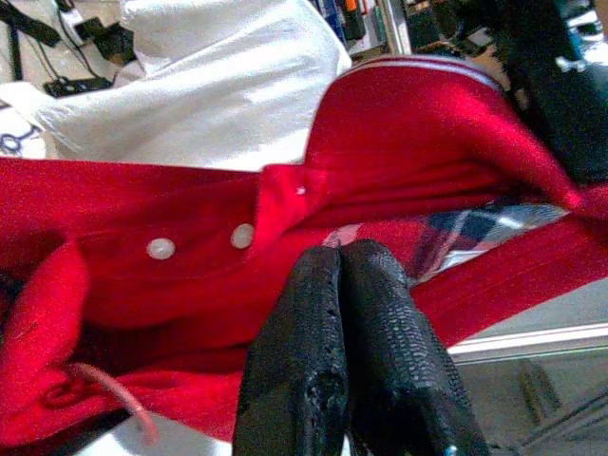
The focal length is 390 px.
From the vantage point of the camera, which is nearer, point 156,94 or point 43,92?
point 156,94

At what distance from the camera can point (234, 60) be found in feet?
1.89

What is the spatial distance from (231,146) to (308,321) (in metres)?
0.65

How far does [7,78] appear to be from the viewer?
96.5 cm

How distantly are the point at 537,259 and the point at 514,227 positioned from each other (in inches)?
0.45

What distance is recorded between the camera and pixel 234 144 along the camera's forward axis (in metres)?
0.68

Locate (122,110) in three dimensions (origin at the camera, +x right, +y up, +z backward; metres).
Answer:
(-0.290, 0.178, -0.601)

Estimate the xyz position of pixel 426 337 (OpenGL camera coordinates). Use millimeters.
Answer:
(20, -19, -61)

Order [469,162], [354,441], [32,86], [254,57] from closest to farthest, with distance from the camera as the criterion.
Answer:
[354,441] → [469,162] → [254,57] → [32,86]

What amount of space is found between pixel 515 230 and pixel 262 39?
543mm

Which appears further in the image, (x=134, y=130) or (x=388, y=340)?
(x=134, y=130)

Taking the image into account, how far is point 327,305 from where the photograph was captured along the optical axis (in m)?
0.07

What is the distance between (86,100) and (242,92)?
25.0 centimetres

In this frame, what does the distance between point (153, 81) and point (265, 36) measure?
18.7 centimetres

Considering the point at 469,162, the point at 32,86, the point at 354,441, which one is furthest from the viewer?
the point at 32,86

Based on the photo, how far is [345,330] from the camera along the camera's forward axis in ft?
0.23

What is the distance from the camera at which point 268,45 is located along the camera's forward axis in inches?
22.49

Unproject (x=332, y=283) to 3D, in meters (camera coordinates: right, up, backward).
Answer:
(0.005, -0.012, -0.072)

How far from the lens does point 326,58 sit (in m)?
0.58

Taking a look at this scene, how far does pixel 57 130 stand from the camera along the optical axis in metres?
0.62

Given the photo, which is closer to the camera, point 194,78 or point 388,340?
point 388,340

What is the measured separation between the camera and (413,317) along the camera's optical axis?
64 millimetres

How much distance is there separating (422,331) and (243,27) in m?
0.59
